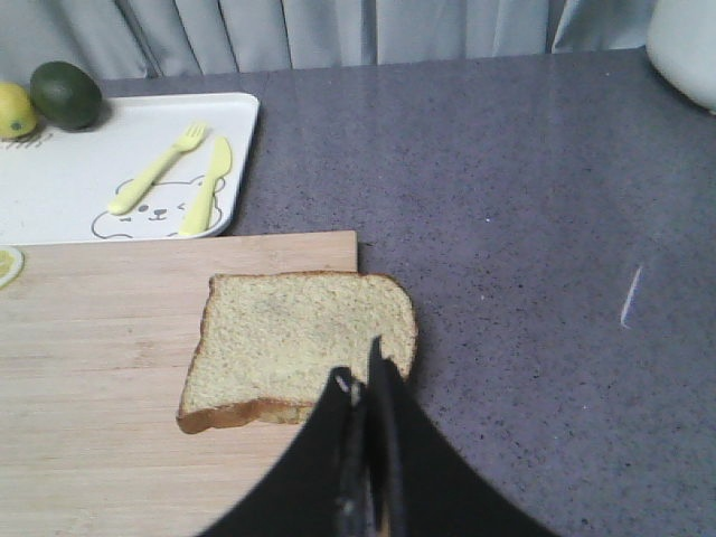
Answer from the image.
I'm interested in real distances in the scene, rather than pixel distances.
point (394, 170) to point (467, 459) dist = 30 cm.
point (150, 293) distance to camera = 41 cm.
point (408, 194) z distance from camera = 51 cm.
